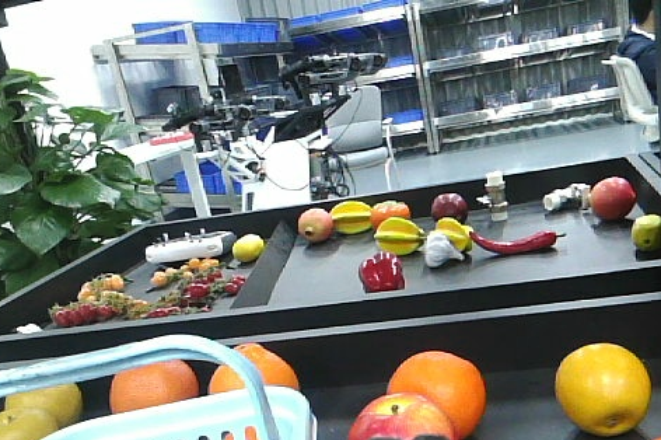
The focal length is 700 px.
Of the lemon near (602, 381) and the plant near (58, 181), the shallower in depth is the lemon.
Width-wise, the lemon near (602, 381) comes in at 0.08 meters.
